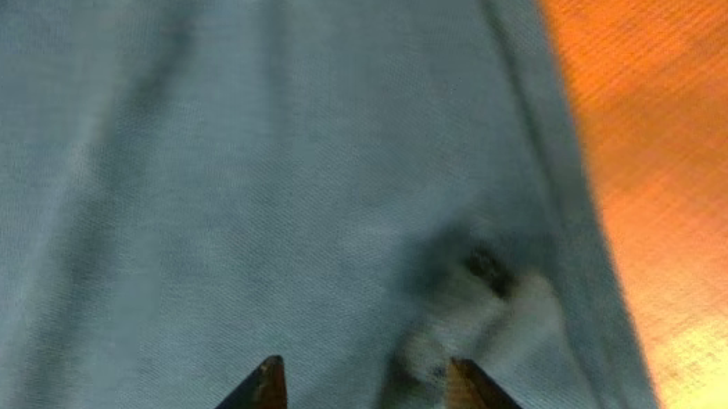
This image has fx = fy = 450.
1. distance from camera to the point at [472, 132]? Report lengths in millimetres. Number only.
132
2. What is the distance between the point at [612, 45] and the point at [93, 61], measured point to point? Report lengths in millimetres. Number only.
160
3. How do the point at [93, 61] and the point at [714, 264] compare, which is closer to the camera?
point at [714, 264]
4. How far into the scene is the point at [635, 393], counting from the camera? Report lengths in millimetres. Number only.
126
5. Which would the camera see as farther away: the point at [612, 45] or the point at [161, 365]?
point at [161, 365]
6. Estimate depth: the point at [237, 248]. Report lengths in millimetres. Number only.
143
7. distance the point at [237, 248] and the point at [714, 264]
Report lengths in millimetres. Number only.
140
